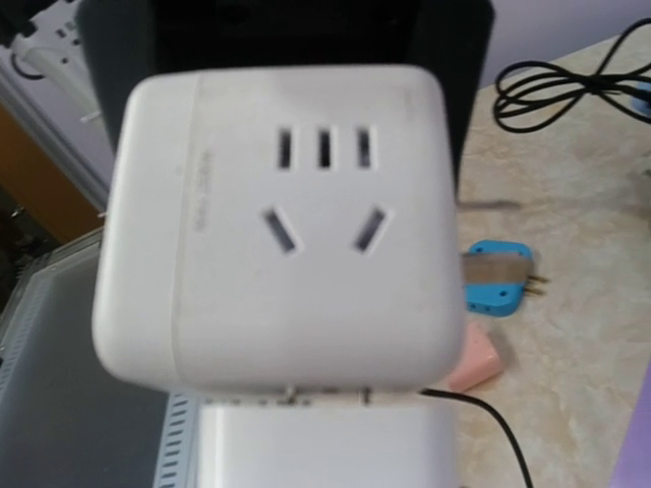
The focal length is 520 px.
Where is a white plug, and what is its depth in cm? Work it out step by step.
Location: (281, 251)
Edges: (105, 237), (454, 226)
Span in the image = sqrt((454 - 105)^2 + (237 - 226)^2) = 349 px
True span ≈ 5.5 cm
Distance from the camera = focal length * true span / span in the image = 520 * 5.5 / 349 = 8.2 cm
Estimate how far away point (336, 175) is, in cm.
8.0
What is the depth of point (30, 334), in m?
0.741
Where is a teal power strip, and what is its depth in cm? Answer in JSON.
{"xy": [495, 299], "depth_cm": 39.6}
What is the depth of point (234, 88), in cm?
8.8
